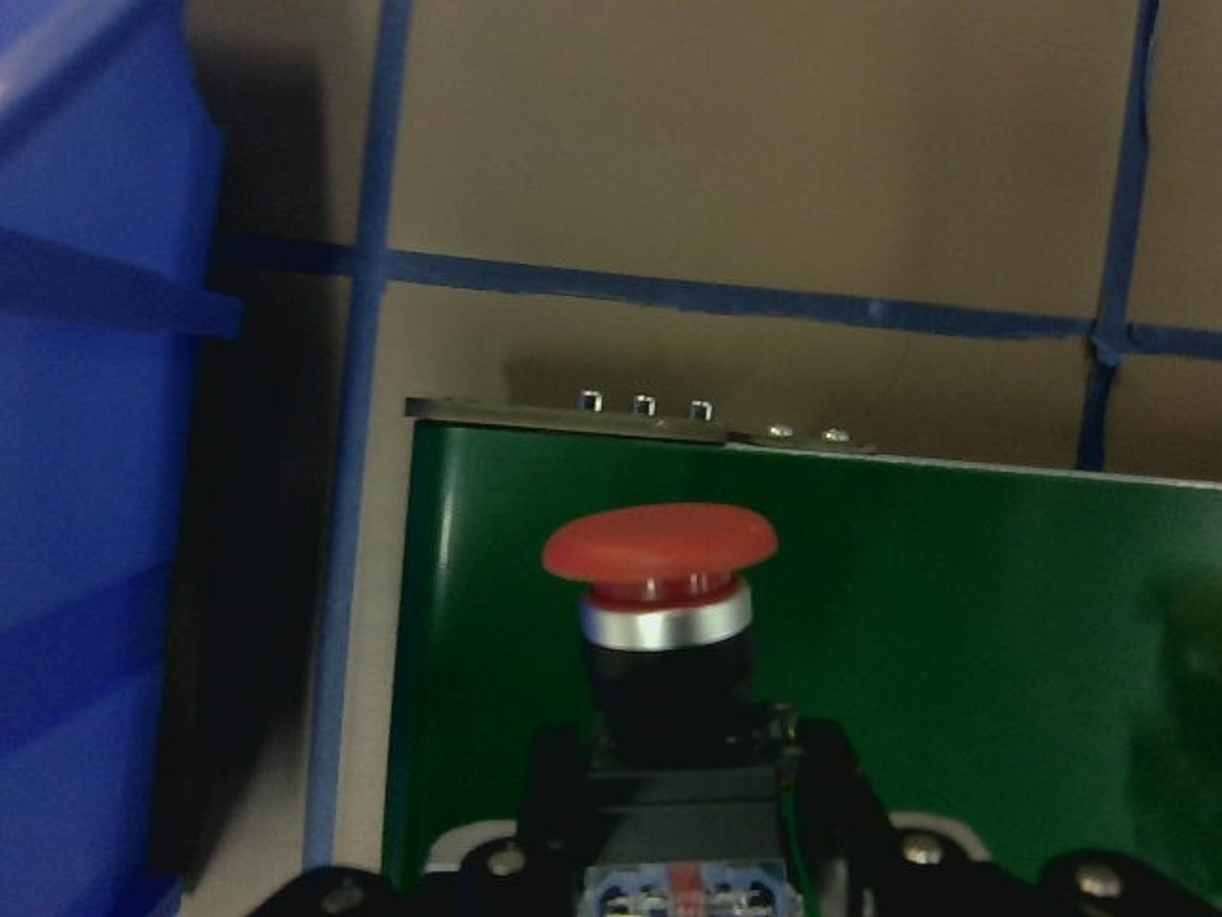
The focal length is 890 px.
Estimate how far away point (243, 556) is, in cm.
29.2
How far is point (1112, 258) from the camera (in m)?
0.292
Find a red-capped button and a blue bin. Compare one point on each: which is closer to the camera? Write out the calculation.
Red-capped button: at (663, 553), depth ≈ 14.5 cm
Blue bin: at (107, 134), depth ≈ 20.3 cm
Comparison: 14.5 < 20.3
Answer: red-capped button
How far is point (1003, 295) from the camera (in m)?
0.292
